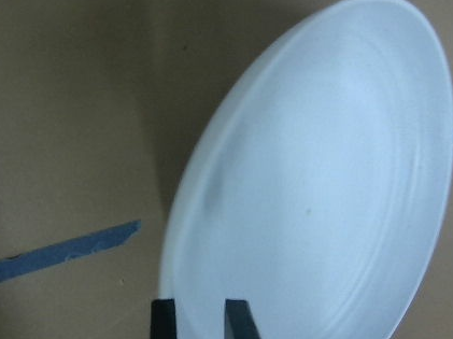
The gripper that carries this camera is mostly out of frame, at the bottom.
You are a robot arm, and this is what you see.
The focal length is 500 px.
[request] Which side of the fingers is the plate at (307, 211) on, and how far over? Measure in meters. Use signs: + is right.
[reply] 0.058
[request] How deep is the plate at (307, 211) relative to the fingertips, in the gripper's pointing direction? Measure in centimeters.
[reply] 8.7
